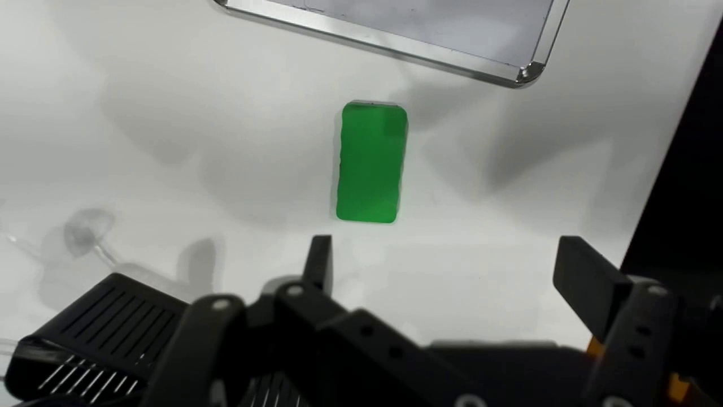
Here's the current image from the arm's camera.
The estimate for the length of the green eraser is one hundred four millimetres.
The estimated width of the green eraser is fifty-five millimetres.
